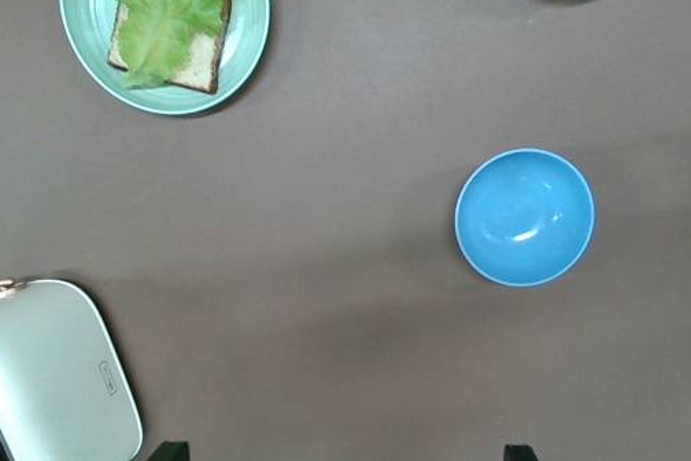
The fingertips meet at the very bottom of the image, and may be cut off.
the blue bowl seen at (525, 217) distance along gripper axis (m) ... 0.39
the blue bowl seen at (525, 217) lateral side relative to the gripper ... right
